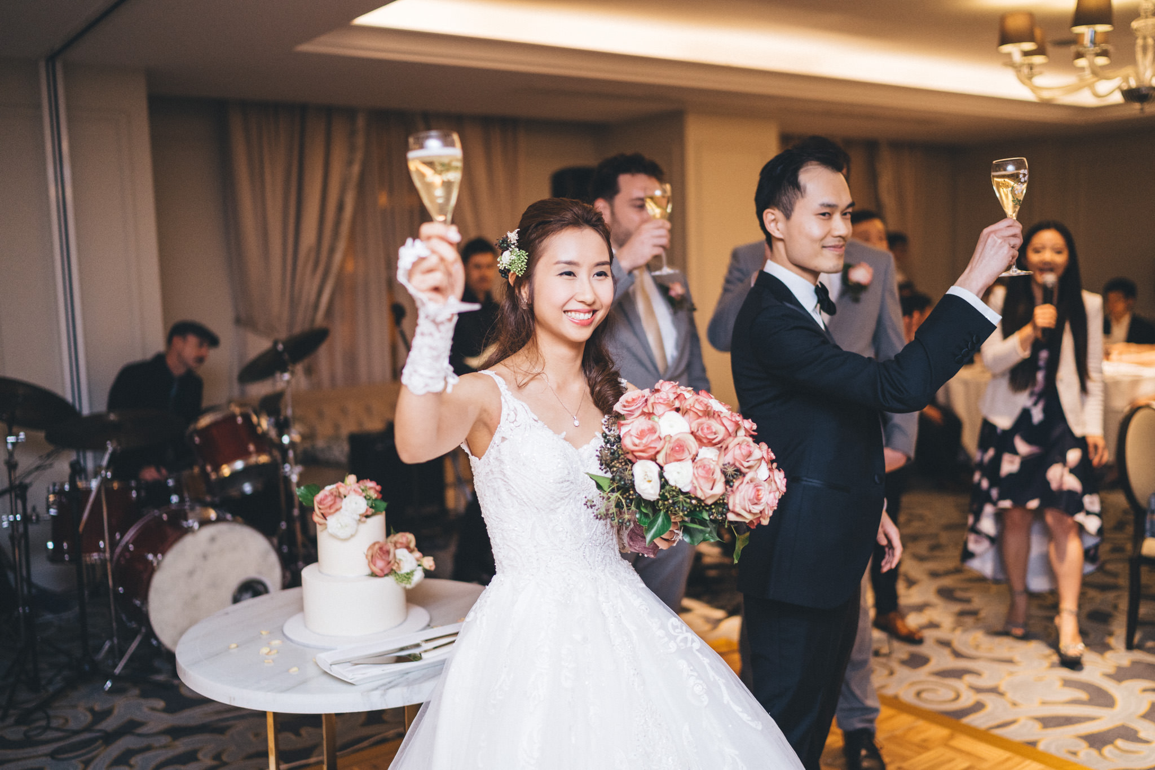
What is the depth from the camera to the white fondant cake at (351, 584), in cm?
237.7
